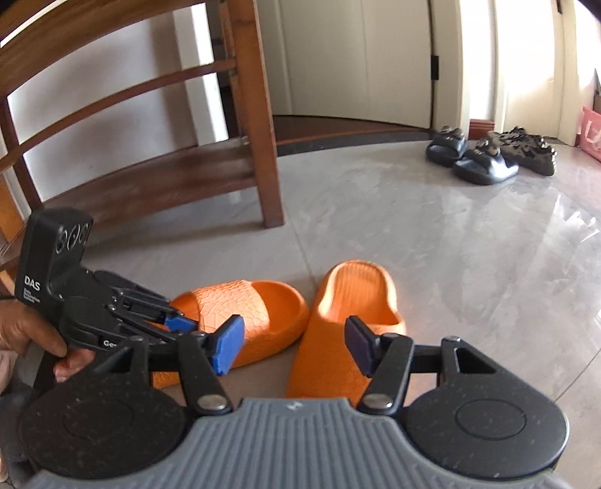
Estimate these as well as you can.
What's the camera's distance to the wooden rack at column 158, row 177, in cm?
50.8 centimetres
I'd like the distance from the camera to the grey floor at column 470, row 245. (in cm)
41.5 centimetres
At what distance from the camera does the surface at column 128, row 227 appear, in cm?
56.7 centimetres
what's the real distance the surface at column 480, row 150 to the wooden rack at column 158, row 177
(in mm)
778 millimetres
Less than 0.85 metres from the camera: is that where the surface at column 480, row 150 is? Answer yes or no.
yes
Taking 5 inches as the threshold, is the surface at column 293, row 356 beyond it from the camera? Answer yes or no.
yes
